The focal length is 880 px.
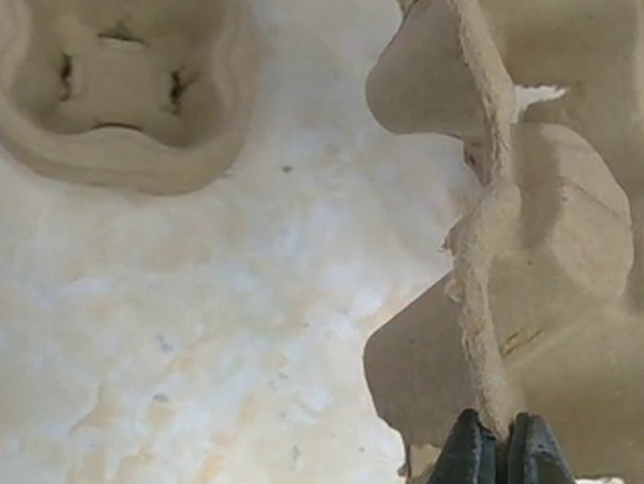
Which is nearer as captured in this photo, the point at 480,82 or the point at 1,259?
the point at 480,82

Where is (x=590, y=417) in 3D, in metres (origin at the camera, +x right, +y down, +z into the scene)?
(0.063, 0.042, 0.199)

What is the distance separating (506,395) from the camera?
0.137m

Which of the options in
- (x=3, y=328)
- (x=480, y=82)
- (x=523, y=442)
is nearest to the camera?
(x=523, y=442)

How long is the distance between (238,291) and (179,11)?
0.436ft

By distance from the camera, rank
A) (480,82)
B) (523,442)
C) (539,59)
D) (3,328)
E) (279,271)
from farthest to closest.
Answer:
(279,271)
(3,328)
(539,59)
(480,82)
(523,442)

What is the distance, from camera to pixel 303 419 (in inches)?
17.42

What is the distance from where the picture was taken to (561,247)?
0.171m

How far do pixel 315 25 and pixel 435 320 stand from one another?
0.370 metres

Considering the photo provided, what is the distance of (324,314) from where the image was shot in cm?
46.0

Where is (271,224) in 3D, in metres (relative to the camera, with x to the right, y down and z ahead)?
(-0.023, -0.008, 0.466)

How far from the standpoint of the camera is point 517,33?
0.241m

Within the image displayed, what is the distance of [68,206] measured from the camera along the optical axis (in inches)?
17.60

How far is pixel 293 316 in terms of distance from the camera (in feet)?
1.496

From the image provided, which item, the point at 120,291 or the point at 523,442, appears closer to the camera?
the point at 523,442

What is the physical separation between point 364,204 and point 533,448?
368mm

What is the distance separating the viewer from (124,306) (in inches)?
17.31

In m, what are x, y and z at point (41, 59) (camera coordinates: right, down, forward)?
(-0.113, -0.074, 0.405)

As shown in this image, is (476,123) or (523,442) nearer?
(523,442)

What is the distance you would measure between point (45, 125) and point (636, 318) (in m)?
0.285

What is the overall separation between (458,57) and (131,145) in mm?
234

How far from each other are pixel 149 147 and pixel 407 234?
153 millimetres

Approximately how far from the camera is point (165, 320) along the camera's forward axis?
442 mm
